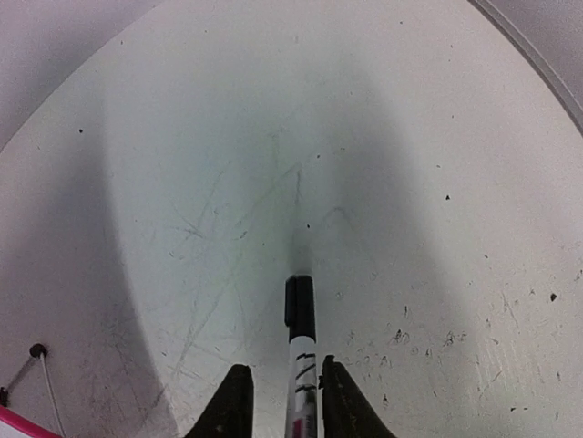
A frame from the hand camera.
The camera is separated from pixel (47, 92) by 0.367 m.
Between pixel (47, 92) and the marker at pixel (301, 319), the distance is 0.508 m.
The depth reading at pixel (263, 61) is 0.210 m.
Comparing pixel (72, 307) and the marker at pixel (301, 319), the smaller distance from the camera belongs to the marker at pixel (301, 319).
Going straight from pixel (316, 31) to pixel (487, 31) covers 0.127 m.
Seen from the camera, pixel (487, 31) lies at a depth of 0.161 m.
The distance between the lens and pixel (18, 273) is 0.261 m.
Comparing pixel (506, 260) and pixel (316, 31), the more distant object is pixel (316, 31).
